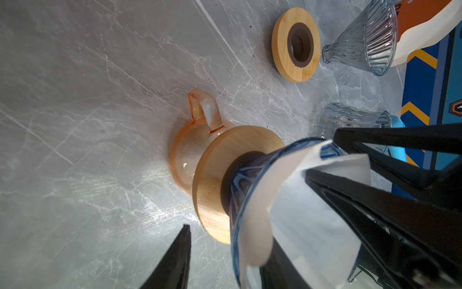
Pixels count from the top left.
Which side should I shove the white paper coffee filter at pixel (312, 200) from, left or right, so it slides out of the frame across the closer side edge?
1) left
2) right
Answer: 1) left
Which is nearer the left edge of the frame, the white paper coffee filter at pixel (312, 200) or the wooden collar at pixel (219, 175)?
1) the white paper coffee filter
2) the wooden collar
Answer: 2) the wooden collar
